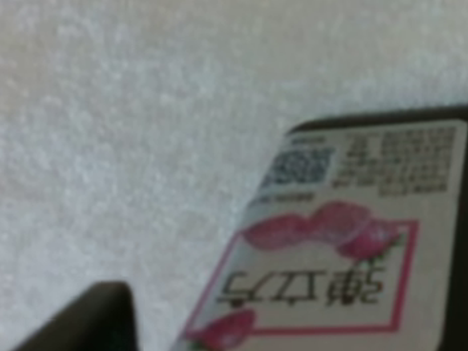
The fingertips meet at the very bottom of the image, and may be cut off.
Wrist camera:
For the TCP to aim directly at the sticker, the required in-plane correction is 0.3 inches left and 0.9 inches up.
